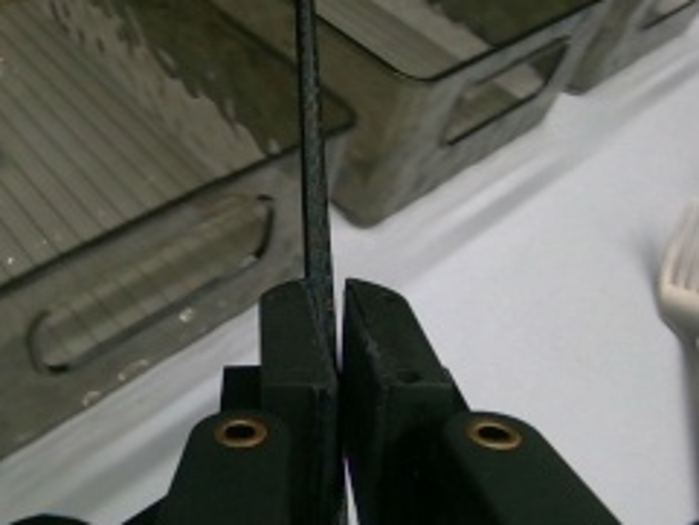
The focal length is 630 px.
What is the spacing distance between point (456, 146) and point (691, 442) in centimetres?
15.0

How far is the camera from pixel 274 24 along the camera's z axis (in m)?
0.26

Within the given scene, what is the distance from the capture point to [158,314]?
0.639 ft

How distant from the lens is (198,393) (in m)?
0.21

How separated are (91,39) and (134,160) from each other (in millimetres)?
82

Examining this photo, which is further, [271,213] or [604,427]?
[604,427]

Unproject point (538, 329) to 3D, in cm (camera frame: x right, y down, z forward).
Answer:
(7.6, 2.8, 26.8)

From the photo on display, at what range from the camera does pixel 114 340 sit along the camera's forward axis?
185mm

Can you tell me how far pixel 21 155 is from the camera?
26.3 cm

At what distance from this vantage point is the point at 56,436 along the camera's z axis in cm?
19.3

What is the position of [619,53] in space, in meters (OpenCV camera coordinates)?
(0.153, -0.120, 0.389)

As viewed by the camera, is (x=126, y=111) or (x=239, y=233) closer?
(x=239, y=233)

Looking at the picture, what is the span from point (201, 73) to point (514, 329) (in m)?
0.17

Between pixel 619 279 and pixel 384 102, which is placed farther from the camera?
pixel 619 279

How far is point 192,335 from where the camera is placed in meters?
0.22

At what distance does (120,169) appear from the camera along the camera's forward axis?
0.27 metres

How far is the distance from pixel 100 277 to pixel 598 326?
8.18 inches

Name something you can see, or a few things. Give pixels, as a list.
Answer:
- chopstick (305, 149)
